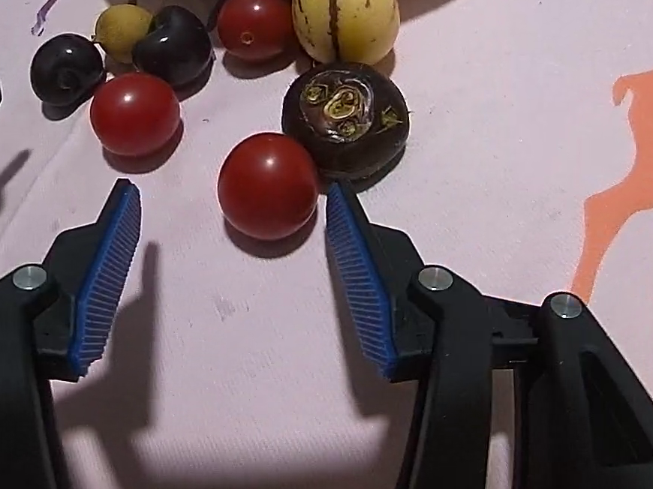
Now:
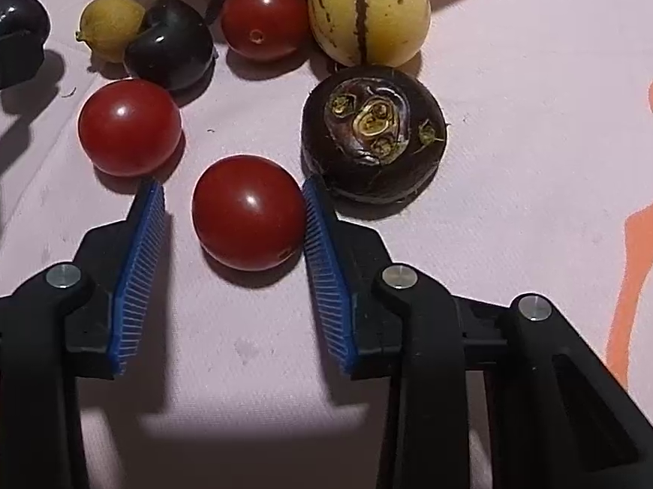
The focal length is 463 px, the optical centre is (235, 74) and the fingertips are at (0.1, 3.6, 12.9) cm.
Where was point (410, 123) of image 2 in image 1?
[373, 108]
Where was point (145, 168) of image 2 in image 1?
[146, 150]
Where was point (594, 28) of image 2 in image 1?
[563, 30]
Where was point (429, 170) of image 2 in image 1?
[393, 151]
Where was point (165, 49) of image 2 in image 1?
[167, 48]
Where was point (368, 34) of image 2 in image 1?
[339, 33]
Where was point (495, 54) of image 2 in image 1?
[465, 54]
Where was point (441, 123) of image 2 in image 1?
[403, 109]
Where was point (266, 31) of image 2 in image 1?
[255, 33]
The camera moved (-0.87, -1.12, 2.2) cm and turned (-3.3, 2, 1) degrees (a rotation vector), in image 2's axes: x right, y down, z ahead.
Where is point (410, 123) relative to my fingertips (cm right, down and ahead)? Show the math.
In image 1: (373, 108)
Lens distortion: too large to triangulate
Depth by eye: about 11.4 cm
Right of the camera: about 4.5 cm
Down from the camera: about 1.3 cm
From the fingertips = (right, down, depth) - fingertips = (4.5, 1.3, 11.4) - (0.1, 3.6, 12.9) = (4.4, -2.3, -1.5) cm
Would the fingertips close on that exact spot? no
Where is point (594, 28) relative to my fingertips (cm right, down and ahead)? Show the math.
In image 1: (563, 30)
Lens distortion: too large to triangulate
Depth by eye: about 13.6 cm
Right of the camera: about 13.6 cm
Down from the camera: about -1.7 cm
From the fingertips = (right, down, depth) - fingertips = (13.6, -1.7, 13.6) - (0.1, 3.6, 12.9) = (13.5, -5.3, 0.7) cm
Would the fingertips close on that exact spot? no
